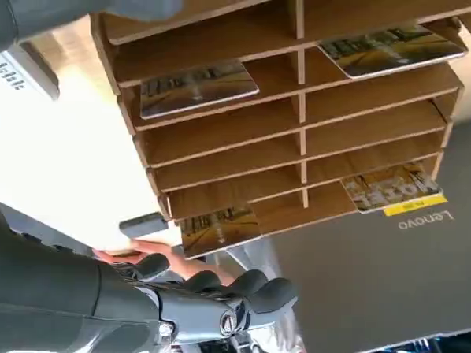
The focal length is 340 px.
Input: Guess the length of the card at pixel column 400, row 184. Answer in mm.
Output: approx. 53 millimeters
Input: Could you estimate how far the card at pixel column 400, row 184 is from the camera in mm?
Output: approx. 227 millimeters
